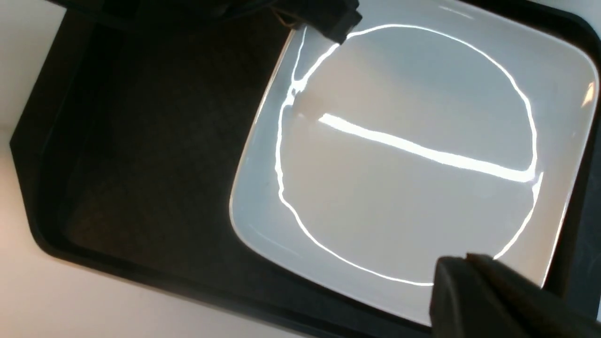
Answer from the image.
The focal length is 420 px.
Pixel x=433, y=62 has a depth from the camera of 0.347 meters.
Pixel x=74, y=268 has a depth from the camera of 0.321 meters.
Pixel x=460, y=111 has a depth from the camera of 0.341 meters.
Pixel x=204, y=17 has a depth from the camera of 0.350 meters.
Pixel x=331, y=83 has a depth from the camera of 0.344 meters.
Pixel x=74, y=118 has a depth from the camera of 0.328 meters.
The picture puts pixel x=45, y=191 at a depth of 0.317 meters.
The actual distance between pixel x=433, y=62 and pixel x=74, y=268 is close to 0.321 meters.
